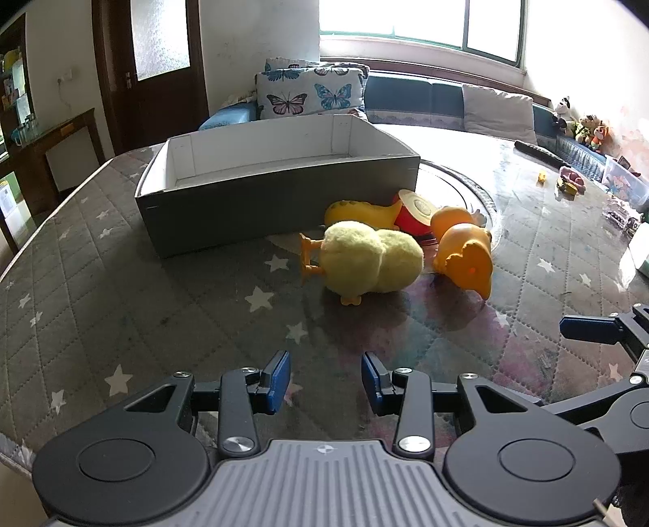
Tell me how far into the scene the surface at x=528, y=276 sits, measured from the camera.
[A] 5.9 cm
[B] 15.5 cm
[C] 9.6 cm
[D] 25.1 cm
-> D
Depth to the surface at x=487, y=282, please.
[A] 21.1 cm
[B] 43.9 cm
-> A
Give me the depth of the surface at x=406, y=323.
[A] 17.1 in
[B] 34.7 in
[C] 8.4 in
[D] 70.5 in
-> C
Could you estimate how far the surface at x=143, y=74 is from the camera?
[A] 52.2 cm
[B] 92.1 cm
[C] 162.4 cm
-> C
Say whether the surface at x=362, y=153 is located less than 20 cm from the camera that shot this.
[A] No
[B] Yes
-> A
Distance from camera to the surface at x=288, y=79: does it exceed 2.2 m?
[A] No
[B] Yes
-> A
